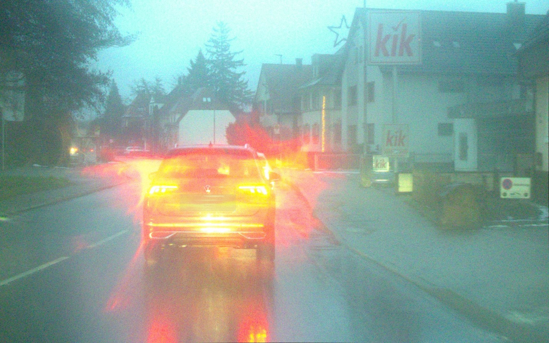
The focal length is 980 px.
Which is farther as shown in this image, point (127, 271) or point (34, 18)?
point (34, 18)

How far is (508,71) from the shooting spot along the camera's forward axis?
64.9 m

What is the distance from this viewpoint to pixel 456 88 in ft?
212

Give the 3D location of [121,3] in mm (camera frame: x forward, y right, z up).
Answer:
(28035, -4334, 4686)

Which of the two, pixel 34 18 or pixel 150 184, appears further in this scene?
pixel 34 18

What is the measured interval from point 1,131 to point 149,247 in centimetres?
5880

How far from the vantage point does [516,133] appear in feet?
160

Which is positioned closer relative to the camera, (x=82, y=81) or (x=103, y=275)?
(x=103, y=275)

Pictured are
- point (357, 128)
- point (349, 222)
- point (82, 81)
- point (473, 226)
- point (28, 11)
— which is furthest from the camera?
point (357, 128)

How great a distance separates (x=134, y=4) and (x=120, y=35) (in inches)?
38.0

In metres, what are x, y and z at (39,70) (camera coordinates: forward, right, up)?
(31.04, -7.38, 3.08)

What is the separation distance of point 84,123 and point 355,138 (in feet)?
112

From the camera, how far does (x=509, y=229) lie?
18118 mm

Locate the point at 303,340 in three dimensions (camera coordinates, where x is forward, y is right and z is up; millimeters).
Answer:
(8038, 255, -1408)

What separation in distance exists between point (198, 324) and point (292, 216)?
5.94ft

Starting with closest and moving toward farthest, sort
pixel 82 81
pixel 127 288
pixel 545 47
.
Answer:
pixel 127 288 → pixel 545 47 → pixel 82 81

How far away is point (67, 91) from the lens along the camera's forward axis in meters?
35.5

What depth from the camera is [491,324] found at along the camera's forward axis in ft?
28.1

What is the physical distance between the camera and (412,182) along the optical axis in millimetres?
30078

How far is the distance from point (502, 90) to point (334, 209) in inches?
1734

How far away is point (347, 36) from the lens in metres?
37.4

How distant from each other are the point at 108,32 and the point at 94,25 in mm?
489

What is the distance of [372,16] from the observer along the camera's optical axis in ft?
119
